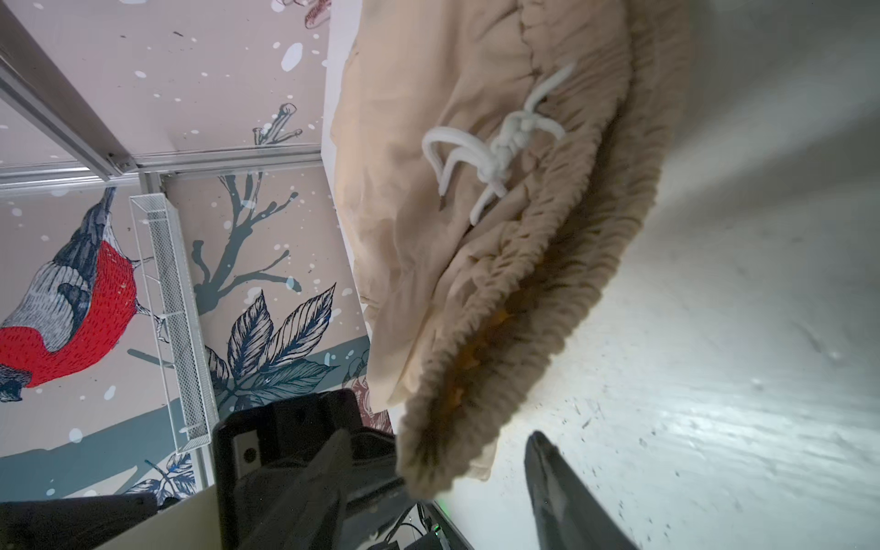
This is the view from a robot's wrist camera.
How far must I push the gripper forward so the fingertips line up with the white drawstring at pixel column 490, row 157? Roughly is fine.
0.08m

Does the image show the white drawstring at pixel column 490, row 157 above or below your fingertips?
above

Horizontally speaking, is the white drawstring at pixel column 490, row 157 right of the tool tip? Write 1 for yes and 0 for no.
1

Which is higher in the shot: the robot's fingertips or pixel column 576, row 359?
pixel column 576, row 359

